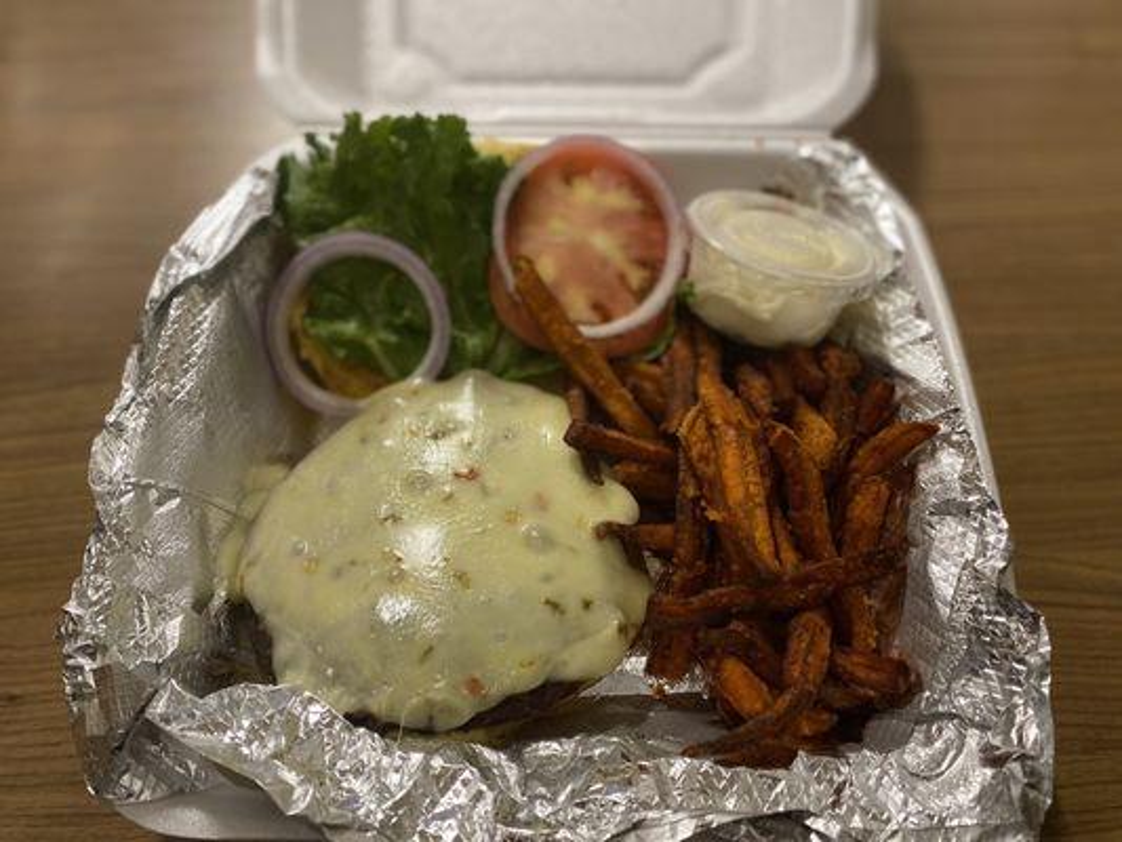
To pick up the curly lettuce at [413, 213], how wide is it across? 8.7 centimeters.
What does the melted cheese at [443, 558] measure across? 10.7 centimeters.
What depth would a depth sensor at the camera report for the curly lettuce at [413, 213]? 54.8 centimeters.
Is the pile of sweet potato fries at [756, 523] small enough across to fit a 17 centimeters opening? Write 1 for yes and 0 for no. 1
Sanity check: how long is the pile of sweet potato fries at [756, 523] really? 15.7 centimeters.
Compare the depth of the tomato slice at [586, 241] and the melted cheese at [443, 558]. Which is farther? The tomato slice.
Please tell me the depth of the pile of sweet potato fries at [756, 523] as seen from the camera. 45.8 centimeters.
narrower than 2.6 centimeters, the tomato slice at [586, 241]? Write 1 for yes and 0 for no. 0
